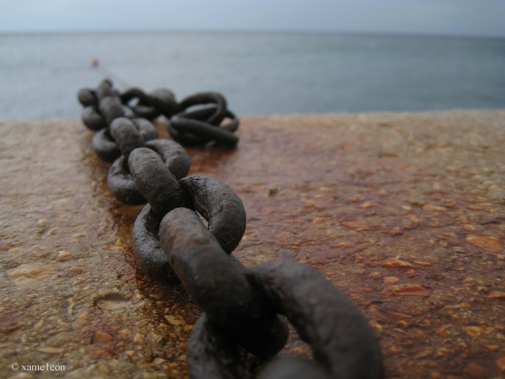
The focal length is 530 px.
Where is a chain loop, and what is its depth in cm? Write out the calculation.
Location: (220, 284)
Opposite edges: (164, 217), (276, 353)
Span in pixels = √((276 - 164)² + (353 - 217)²) = 176 px
Real span ≈ 6.0 cm
Depth = focal length · real span / span in pixels = 530 · 6.0 / 176 = 18.1 cm
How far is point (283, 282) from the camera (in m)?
0.18
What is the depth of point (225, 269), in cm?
17.9
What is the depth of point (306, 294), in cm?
16.9
